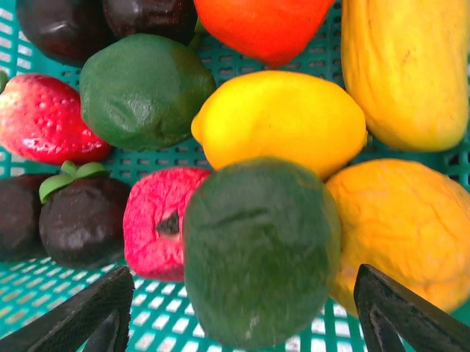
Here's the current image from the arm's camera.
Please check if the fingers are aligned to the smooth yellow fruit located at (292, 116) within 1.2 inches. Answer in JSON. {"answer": false}
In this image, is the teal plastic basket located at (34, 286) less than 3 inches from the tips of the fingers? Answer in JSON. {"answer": false}
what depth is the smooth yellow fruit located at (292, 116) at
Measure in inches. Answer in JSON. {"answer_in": 5.0}
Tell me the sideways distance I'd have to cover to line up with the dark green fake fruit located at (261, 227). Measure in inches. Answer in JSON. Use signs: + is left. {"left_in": -0.2}
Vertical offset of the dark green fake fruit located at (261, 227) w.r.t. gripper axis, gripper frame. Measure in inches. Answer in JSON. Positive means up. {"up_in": 0.9}
